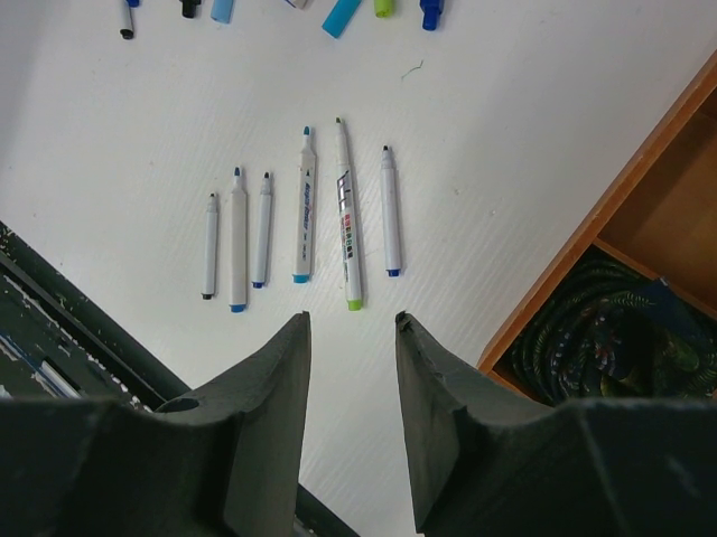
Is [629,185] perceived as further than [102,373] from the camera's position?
No

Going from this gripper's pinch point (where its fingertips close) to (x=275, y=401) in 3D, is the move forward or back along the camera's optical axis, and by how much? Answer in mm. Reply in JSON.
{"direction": "back", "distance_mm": 69}

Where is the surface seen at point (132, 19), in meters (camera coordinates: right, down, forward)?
(-0.189, -0.210, 0.363)

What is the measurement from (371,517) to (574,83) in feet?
1.054

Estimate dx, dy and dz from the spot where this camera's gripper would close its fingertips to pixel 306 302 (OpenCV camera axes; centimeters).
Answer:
(-3.7, 0.7, 17.6)

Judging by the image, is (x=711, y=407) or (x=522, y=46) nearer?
(x=711, y=407)

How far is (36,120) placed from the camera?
42.0cm

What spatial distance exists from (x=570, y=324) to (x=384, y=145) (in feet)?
0.525

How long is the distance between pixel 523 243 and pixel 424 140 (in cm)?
9.0

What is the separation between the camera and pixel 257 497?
70 mm

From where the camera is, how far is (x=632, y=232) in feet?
0.782

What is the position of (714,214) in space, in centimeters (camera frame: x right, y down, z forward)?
(18.4, -2.9, 22.4)

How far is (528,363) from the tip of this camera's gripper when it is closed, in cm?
12.4

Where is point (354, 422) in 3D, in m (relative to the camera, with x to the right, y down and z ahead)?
(-0.003, 0.112, 0.320)

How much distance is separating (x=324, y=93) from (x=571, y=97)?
0.158 metres

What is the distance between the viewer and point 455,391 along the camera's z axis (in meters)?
0.082

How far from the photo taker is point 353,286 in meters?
0.300

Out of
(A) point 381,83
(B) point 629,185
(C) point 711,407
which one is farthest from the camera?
(A) point 381,83

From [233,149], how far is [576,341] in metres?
0.270

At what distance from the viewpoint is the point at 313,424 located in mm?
334

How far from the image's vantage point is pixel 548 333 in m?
0.219

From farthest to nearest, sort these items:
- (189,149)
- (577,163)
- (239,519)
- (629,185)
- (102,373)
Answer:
(102,373), (189,149), (577,163), (629,185), (239,519)

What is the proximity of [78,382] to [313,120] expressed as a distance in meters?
0.349

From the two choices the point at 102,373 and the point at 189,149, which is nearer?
the point at 189,149

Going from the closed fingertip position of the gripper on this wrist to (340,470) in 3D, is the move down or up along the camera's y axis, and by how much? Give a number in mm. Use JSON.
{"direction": "down", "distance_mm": 135}

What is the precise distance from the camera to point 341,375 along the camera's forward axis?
0.320 metres

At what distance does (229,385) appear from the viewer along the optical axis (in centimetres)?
8.6
